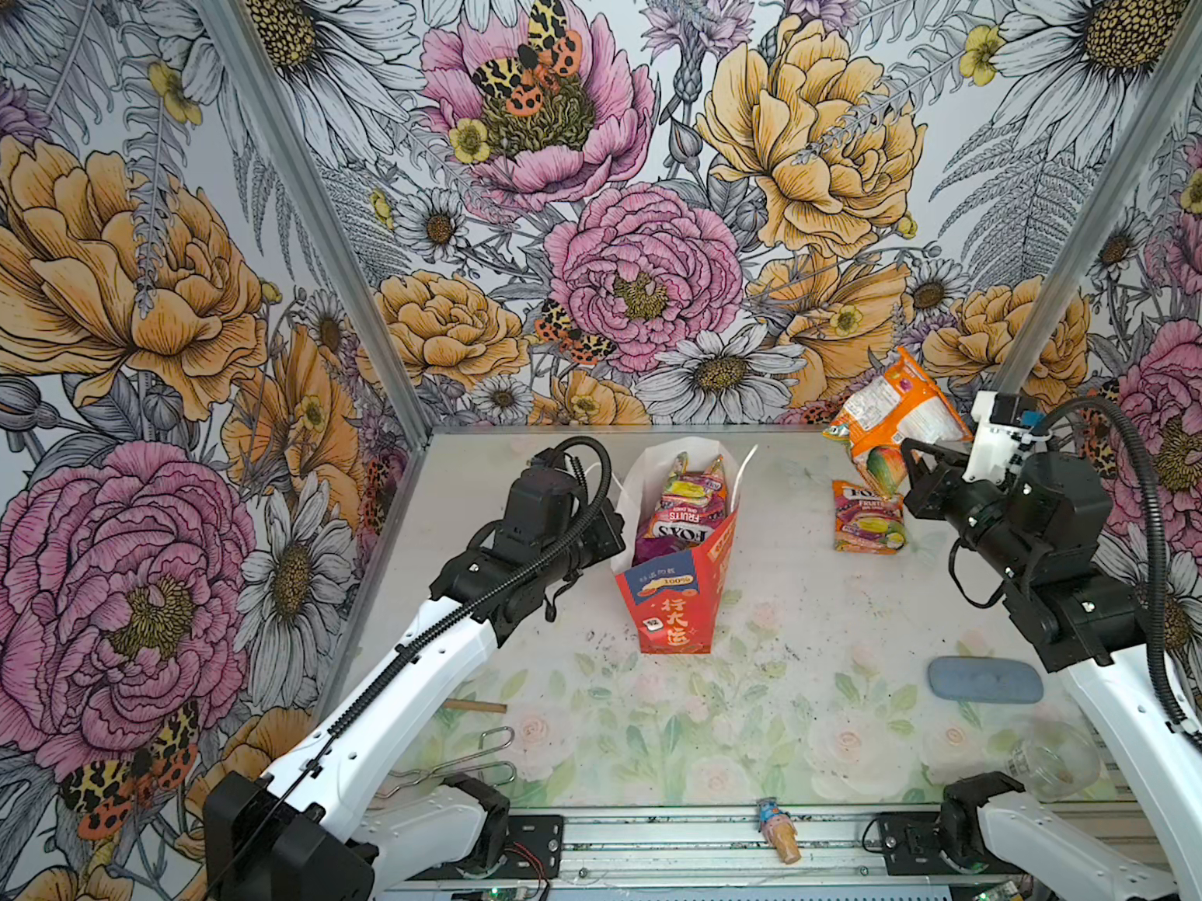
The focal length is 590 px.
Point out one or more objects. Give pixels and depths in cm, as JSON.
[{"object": "red white paper bag", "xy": [674, 602], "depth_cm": 81.5}, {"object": "purple snack bag", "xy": [645, 547], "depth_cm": 89.6}, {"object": "colourful candy snack bag", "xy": [691, 504], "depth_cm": 85.7}]
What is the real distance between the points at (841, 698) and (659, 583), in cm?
34.7
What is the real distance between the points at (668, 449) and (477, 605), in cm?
41.7
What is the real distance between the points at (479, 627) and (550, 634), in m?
0.467
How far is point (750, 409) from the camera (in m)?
1.250
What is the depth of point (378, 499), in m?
1.116
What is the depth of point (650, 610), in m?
0.810
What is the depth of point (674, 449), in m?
0.859
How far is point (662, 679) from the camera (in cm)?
90.2
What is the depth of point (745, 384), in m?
1.194
